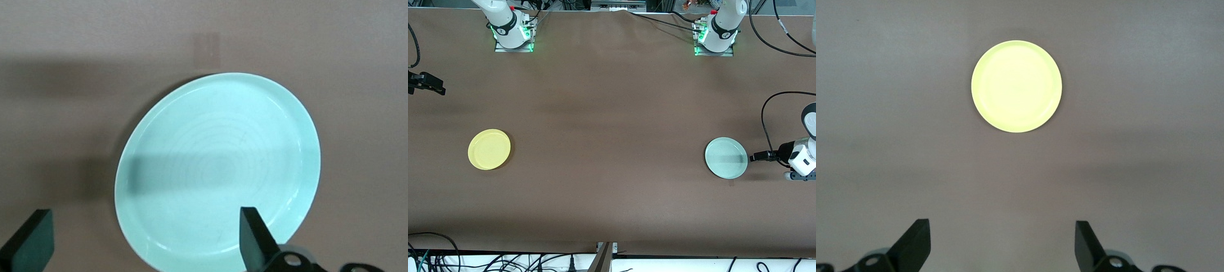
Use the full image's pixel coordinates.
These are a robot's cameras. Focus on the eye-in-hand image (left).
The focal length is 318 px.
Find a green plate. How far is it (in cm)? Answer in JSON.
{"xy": [218, 173], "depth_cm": 27.8}
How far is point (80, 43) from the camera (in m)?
0.229
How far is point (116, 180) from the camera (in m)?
0.243
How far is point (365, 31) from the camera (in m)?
0.291
